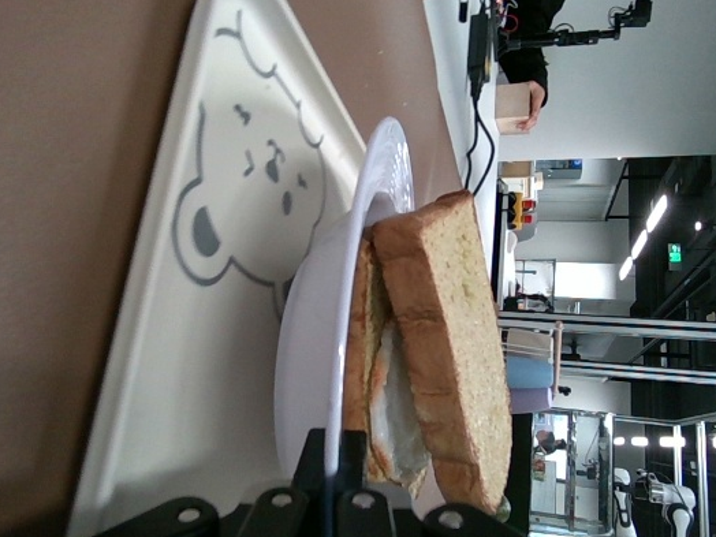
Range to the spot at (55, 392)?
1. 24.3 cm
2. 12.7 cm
2
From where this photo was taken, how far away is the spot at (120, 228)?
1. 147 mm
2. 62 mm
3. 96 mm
1
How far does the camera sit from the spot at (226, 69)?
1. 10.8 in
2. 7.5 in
2
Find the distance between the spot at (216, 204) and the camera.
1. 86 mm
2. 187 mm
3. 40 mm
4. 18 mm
2
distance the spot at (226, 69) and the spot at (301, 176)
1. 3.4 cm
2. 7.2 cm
2
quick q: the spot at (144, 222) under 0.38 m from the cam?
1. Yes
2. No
1
